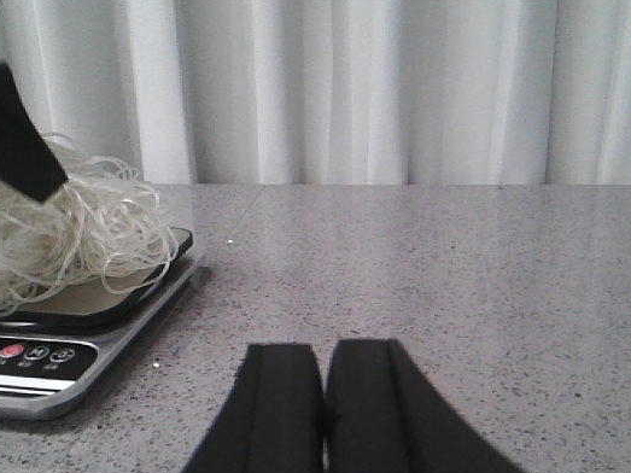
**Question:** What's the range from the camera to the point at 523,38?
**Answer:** It's roughly 0.644 metres from the lens.

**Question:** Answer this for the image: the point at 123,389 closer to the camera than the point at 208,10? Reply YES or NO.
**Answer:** YES

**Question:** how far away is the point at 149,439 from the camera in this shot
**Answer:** Its depth is about 0.280 metres.

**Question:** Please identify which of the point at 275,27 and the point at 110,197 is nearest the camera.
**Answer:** It's the point at 110,197.

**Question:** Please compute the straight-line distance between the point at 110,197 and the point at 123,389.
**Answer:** Just about 0.115 metres.

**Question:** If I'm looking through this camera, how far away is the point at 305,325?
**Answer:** It's about 0.384 metres away.

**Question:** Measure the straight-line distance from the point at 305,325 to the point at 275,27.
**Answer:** About 0.412 metres, straight-line.

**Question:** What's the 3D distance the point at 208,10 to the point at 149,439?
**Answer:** I get 0.553 metres.

